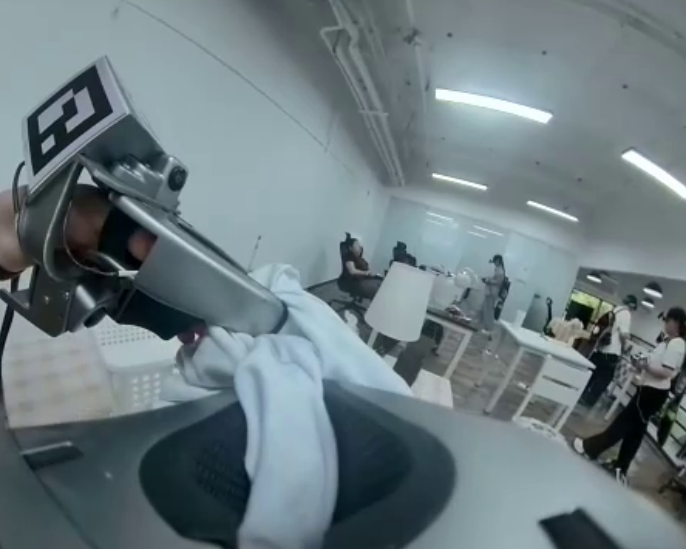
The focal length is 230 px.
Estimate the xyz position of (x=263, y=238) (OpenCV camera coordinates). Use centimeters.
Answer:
(-76.1, -34.2, 212.9)

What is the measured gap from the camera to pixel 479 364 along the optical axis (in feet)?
8.922

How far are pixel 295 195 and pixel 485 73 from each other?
2508mm

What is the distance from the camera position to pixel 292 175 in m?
2.182

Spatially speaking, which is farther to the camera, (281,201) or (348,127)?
(348,127)

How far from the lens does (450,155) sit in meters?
4.264

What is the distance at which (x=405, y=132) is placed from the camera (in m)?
3.841

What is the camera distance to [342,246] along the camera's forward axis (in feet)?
10.551

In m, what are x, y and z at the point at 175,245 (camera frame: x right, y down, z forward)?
(-0.074, -0.013, 0.087)

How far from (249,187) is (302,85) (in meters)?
1.142

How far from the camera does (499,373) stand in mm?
2562

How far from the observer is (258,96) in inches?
56.42

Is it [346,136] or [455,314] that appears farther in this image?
[346,136]

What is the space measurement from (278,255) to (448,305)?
68.31 inches

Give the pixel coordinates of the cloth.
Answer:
(285, 402)

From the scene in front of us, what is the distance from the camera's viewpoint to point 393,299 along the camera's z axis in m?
0.589

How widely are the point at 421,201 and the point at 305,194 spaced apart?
3416 mm

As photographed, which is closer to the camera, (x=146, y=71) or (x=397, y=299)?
(x=397, y=299)
